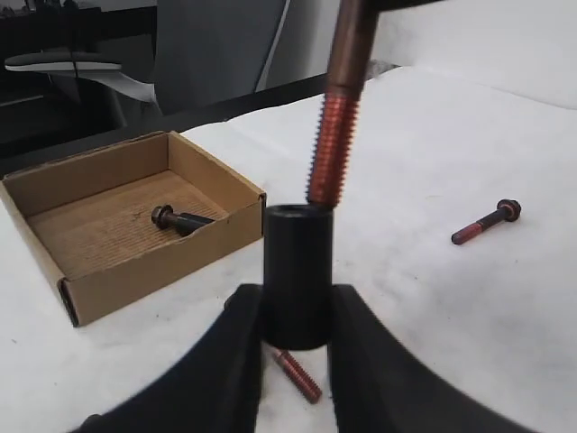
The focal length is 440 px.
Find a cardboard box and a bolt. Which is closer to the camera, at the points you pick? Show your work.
Cardboard box: pixel (153, 266), depth ~ 29.4 cm
Bolt: pixel (333, 153), depth ~ 11.8 cm
Comparison: 11.8 < 29.4
Closer: bolt
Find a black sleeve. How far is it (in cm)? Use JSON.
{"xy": [298, 253], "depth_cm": 10.7}
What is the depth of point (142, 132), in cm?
53.1
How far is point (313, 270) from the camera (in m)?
0.108
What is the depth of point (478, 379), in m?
0.252
